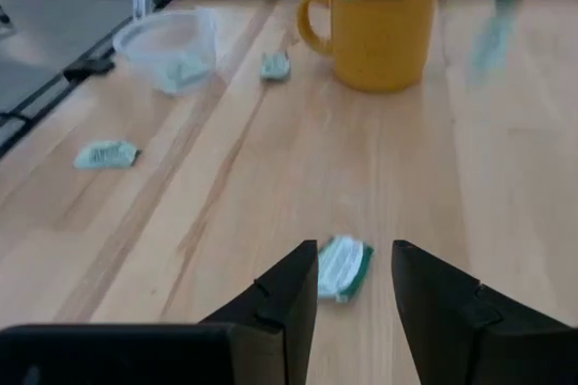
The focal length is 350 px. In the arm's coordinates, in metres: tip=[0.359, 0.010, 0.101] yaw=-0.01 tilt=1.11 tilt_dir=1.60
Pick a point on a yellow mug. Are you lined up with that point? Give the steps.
Yellow mug: pixel (376, 44)
Spot straight below the gripper: (353, 366)
Offset right in the picture: about 0.036 m
Offset up in the picture: about 0.253 m
Picture right, in the arm's axes = (cos(yaw), sin(yaw)) = (cos(-0.01), sin(-0.01)) = (1.000, -0.010)
Picture up, in the arm's axes = (-sin(yaw), cos(yaw)) = (0.010, 1.000)
Move = offset right * picture right + offset up * picture up = 0.036 * (1.000, -0.010) + 0.253 * (0.010, 1.000) = (0.039, 0.253) m
Target = tip + move = (0.359, 0.010) + (0.039, 0.253) = (0.398, 0.263) m
Length of the move = sqrt(0.039^2 + 0.253^2) = 0.256 m
Lined up (within 0.02 m)? 0.256 >= 0.02, so no
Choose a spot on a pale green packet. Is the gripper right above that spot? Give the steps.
Pale green packet: pixel (345, 255)
Spot straight below the gripper: (353, 366)
Offset right in the picture: about -0.002 m
Offset up in the picture: about 0.066 m
Picture right, in the arm's axes = (cos(yaw), sin(yaw)) = (cos(-0.01), sin(-0.01)) = (1.000, -0.010)
Picture up, in the arm's axes = (-sin(yaw), cos(yaw)) = (0.010, 1.000)
Move = offset right * picture right + offset up * picture up = -0.002 * (1.000, -0.010) + 0.066 * (0.010, 1.000) = (-0.001, 0.066) m
Target = tip + move = (0.359, 0.010) + (-0.001, 0.066) = (0.358, 0.076) m
Length of the move = sqrt((-0.001)^2 + 0.066^2) = 0.066 m
Lined up (within 0.02 m)? 0.066 >= 0.02, so no
